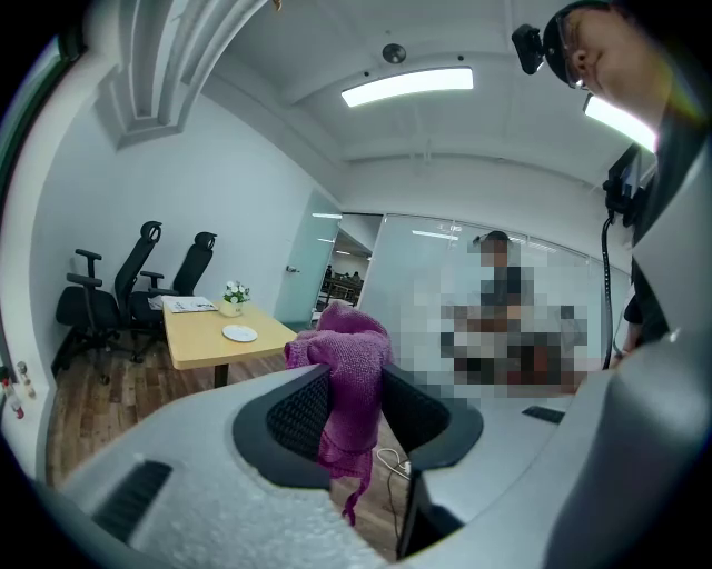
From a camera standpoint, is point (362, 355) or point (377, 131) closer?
point (362, 355)

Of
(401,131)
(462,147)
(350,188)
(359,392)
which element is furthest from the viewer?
(350,188)

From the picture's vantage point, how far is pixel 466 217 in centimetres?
213.6

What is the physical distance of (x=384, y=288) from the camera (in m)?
2.576

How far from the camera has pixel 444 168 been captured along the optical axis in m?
2.335

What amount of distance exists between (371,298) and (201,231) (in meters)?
2.397

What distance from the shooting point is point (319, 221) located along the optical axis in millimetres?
2775

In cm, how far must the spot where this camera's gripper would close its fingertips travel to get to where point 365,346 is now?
1.9

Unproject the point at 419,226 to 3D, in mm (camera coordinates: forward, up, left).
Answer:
(2464, 864, -1002)

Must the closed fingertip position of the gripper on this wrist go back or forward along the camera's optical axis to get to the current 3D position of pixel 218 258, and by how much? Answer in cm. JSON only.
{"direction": "forward", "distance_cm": 148.6}

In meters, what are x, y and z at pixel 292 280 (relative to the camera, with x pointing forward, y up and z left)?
(2.570, 0.012, 1.009)

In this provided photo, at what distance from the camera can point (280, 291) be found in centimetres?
244.7

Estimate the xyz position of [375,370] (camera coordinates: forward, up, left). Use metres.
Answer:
(0.091, -0.053, -0.012)

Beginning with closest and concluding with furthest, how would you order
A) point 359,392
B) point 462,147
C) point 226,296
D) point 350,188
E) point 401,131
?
1. point 359,392
2. point 226,296
3. point 462,147
4. point 401,131
5. point 350,188

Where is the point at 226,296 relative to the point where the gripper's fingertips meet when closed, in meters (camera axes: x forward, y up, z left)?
(0.630, -0.023, 0.672)

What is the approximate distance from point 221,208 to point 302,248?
1.308 metres

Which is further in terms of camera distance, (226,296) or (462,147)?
(462,147)

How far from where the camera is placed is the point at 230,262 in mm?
1736

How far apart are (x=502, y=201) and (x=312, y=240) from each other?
3075 millimetres

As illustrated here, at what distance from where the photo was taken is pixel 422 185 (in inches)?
98.13

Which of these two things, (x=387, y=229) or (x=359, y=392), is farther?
(x=387, y=229)

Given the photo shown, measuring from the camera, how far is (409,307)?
2354 mm

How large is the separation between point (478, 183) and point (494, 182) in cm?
26.0

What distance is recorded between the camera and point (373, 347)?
99mm

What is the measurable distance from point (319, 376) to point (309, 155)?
121.27 inches

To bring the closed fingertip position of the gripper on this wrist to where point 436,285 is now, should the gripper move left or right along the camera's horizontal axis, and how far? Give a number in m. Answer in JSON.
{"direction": "right", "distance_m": 1.129}

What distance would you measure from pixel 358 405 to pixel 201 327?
0.813 meters
